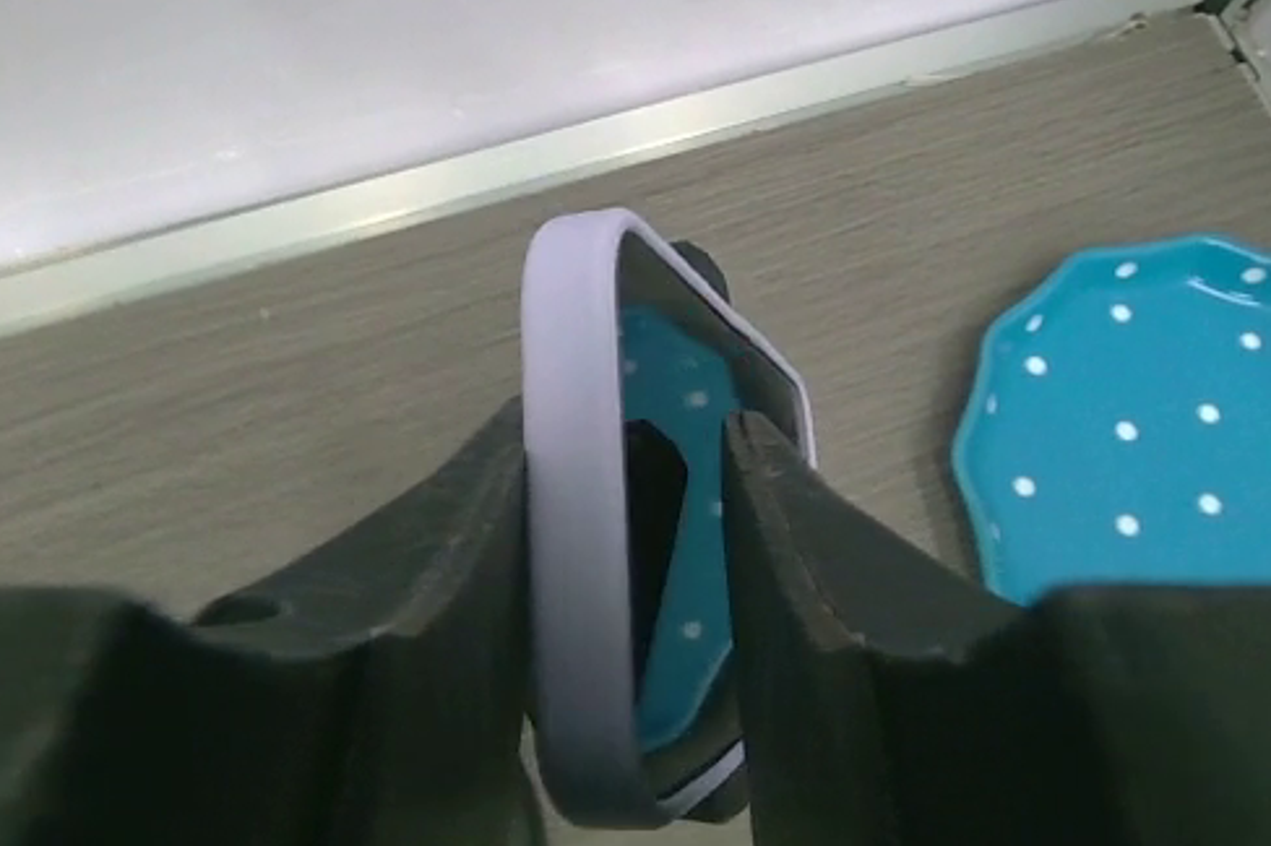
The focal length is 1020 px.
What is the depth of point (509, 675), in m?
0.103
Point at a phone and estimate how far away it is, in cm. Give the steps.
Position in the image: (642, 360)
Edges: (661, 241), (682, 814)
Apparent size = √((682 − 661)² + (814 − 241)²) = 573 px
Real size ≈ 7.2 cm
Depth = focal length × real size / apparent size = 1020 × 7.2 / 573 = 12.8 cm
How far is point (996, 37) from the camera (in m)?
0.465
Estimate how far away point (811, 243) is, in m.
0.412
